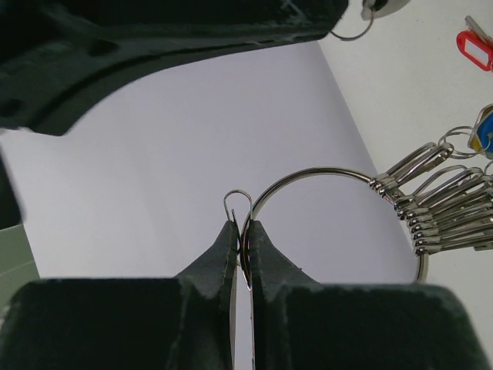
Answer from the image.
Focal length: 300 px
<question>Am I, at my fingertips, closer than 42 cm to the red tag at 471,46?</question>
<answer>yes</answer>
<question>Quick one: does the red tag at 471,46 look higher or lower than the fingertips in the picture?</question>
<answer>higher</answer>
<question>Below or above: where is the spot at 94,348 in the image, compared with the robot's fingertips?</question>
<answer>below</answer>
